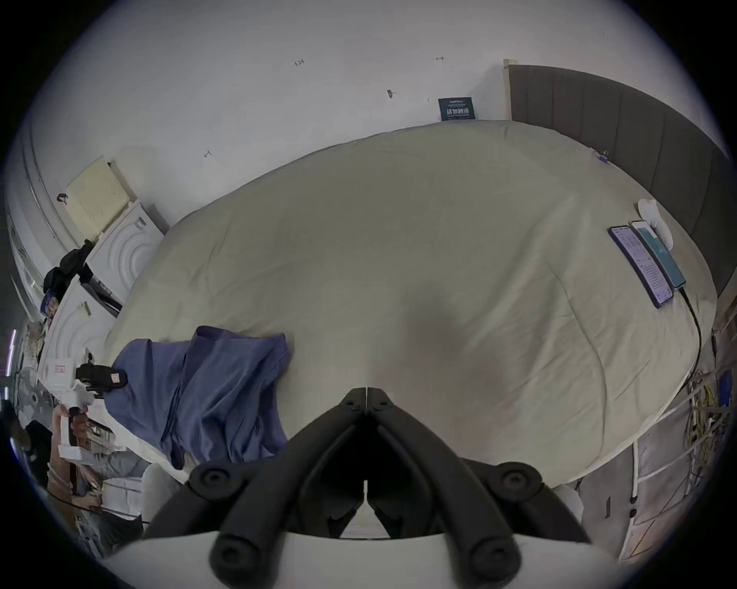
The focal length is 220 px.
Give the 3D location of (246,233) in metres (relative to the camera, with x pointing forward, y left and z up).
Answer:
(0.455, 0.292, 0.147)

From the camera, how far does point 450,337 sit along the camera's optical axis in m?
0.199

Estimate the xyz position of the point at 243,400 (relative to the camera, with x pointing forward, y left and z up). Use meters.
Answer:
(0.203, 0.142, -0.120)

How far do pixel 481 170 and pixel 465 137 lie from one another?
294 millimetres

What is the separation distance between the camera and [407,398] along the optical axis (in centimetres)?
17.7

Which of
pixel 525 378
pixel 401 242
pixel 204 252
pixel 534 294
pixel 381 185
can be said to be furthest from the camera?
pixel 204 252

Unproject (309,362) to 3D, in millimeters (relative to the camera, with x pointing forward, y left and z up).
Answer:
(221, 63, -72)

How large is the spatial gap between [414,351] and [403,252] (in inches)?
5.30

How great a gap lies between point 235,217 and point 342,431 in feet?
2.308

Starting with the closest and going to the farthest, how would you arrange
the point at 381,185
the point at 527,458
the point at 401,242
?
the point at 527,458
the point at 401,242
the point at 381,185

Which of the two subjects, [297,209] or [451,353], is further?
[297,209]

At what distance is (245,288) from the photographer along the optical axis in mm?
322

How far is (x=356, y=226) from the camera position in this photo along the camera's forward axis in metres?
0.339

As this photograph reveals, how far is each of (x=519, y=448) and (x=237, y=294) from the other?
0.417m

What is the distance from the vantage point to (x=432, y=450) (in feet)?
0.172

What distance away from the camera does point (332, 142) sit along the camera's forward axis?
2.809ft

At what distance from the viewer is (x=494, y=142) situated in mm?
461

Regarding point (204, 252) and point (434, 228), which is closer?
point (434, 228)

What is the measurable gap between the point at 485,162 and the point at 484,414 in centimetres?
50.0

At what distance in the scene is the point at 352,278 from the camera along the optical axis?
273 millimetres

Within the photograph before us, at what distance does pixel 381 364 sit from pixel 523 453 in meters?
0.158

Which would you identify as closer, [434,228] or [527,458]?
[527,458]

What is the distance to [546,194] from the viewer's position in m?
0.279
